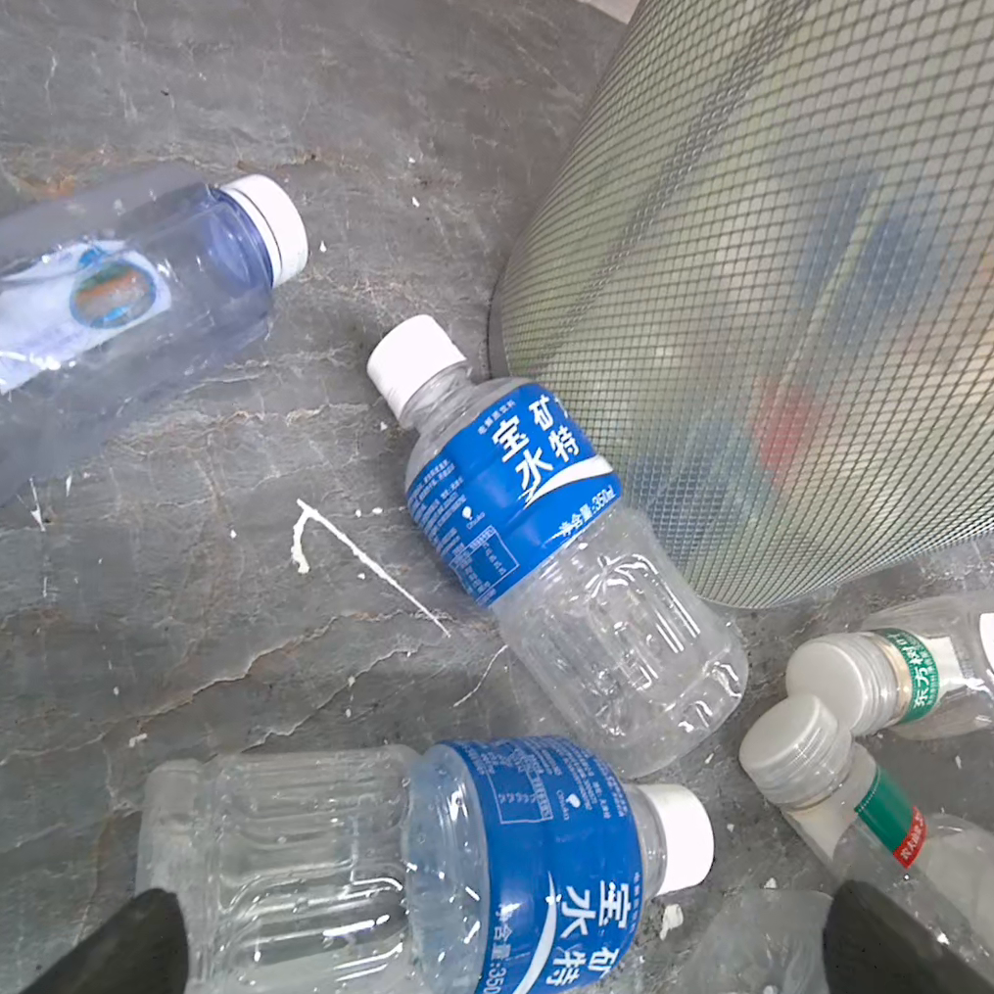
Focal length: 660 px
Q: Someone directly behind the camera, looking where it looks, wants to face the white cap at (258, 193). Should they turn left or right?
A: left
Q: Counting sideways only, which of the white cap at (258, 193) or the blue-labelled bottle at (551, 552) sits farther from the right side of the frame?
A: the white cap
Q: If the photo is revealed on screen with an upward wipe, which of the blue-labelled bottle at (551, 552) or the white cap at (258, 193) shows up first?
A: the blue-labelled bottle
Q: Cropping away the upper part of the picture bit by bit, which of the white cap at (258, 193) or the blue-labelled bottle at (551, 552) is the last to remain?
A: the blue-labelled bottle
